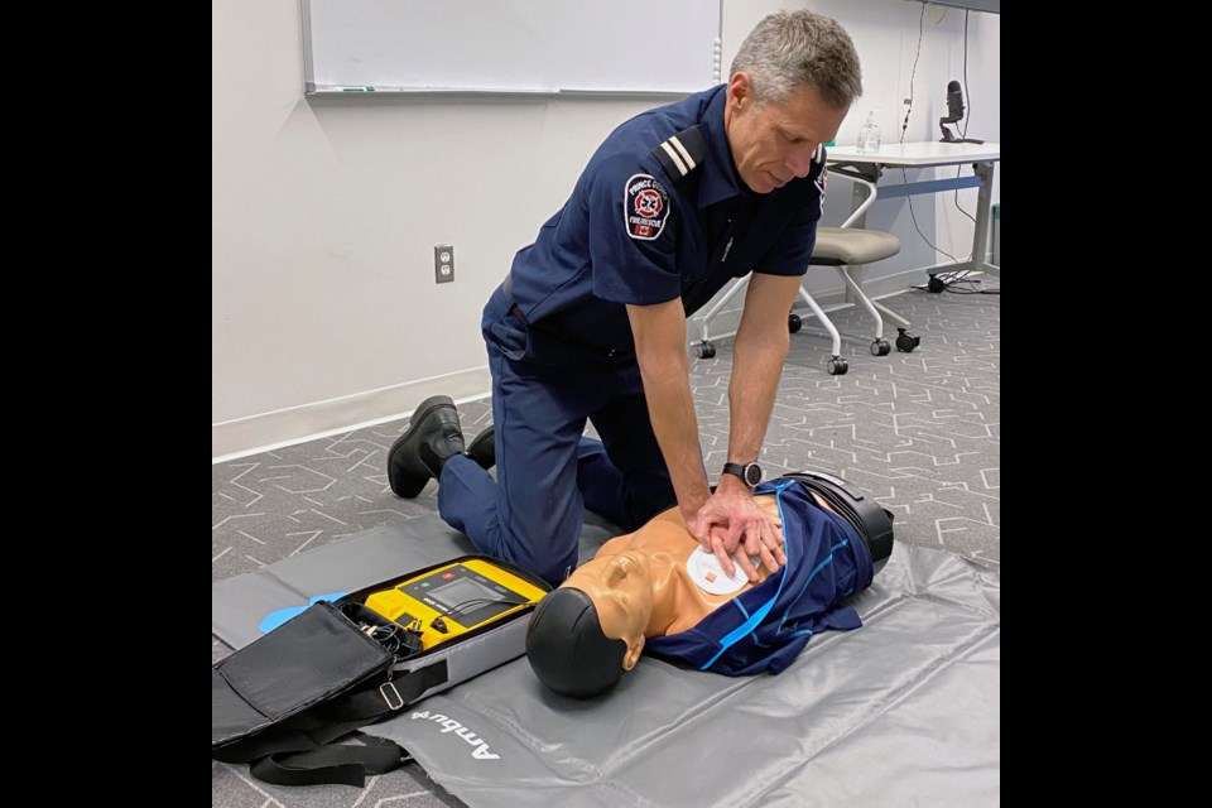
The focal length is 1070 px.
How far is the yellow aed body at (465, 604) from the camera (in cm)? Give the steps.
Opposite edges: (363, 604), (545, 590)
Real size across the line of sight ≈ 33.5 cm
Apparent size = √((545 - 363)² + (604 - 590)²) = 183 px
Depth = focal length × real size / apparent size = 1070 × 33.5 / 183 = 195.9 cm
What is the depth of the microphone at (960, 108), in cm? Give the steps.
Opposite edges: (952, 80), (977, 144)
Real size across the line of sight ≈ 34.4 cm
Apparent size = √((977 - 952)² + (144 - 80)²) = 69 px
Depth = focal length × real size / apparent size = 1070 × 34.4 / 69 = 533.4 cm
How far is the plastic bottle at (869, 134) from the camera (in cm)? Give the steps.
Opposite edges: (874, 111), (865, 152)
Real size across the line of sight ≈ 19.4 cm
Apparent size = √((874 - 865)² + (152 - 111)²) = 42 px
Depth = focal length × real size / apparent size = 1070 × 19.4 / 42 = 494.2 cm
